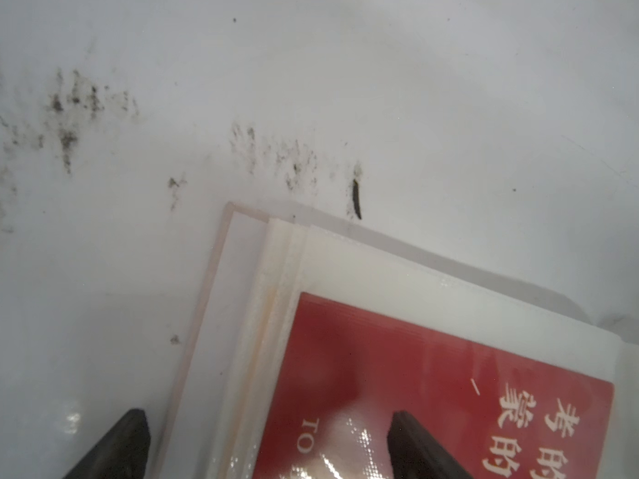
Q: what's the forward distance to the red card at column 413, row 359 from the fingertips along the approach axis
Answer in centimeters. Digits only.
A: 2.4
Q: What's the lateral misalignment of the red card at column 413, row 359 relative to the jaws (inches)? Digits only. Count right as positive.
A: 2.0
